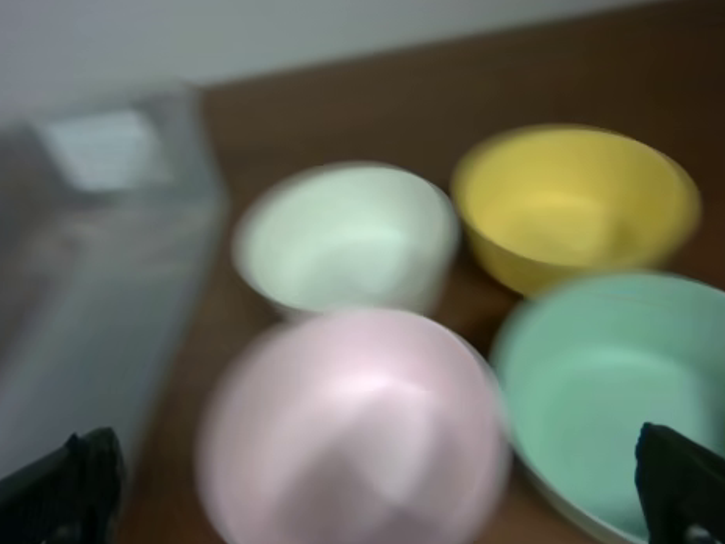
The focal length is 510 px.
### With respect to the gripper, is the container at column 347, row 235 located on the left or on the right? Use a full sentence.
Compared with the jaws, the container at column 347, row 235 is off to the left.

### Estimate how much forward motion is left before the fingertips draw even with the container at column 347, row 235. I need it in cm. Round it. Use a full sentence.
Along where the gripper points, the separation between its tips and the container at column 347, row 235 is 25 cm.

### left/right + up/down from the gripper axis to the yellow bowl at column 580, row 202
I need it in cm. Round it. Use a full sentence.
In the end effector's frame, pointing the fingers straight at the yellow bowl at column 580, row 202 calls for a shift of 14 cm to the right and 3 cm down.

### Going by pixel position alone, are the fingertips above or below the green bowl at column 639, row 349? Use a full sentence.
In the photo, the fingertips are below the green bowl at column 639, row 349.

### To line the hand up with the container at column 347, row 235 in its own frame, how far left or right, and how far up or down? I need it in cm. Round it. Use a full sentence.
The sideways and vertical offset from the gripper's axis to the container at column 347, row 235 is 2 cm to the left and 5 cm down.

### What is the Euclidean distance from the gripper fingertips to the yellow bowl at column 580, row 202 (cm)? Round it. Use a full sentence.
The yellow bowl at column 580, row 202 is located 29 cm from the end effector's fingertips.

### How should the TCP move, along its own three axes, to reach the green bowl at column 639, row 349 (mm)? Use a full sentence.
The hand-frame displacement from the fingertips to the green bowl at column 639, row 349 is 132 mm to the right, 67 mm down and 138 mm forward.

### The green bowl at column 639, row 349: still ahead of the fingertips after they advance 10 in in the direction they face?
no

